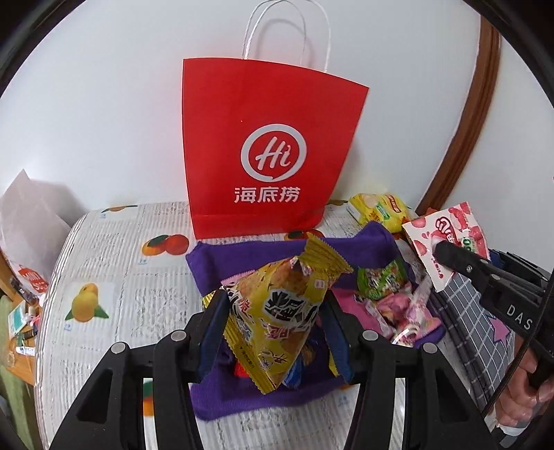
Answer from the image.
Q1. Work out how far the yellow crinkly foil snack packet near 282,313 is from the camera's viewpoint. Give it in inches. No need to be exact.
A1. 3 inches from the camera.

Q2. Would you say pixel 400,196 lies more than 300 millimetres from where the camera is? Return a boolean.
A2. true

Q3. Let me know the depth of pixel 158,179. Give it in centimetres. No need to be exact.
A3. It's about 35 centimetres away.

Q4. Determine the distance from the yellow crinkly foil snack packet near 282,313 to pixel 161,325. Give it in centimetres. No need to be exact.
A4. Close to 21 centimetres.

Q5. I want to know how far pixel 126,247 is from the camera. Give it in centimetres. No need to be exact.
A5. It's 29 centimetres away.

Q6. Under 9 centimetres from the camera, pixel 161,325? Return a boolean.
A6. false

